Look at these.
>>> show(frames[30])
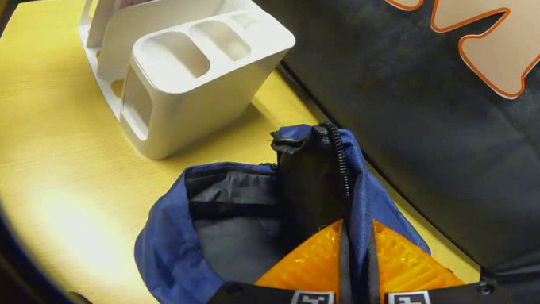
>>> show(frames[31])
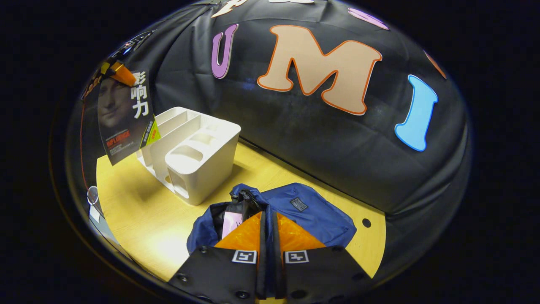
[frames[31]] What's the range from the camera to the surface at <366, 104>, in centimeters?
Approx. 28.3 cm.

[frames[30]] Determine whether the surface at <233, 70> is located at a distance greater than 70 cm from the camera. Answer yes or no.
No.

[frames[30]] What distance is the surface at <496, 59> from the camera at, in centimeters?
Approx. 23.4 cm.

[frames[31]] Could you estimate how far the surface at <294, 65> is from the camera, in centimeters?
Approx. 31.4 cm.

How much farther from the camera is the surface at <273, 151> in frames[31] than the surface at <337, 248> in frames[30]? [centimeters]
45.1 cm.

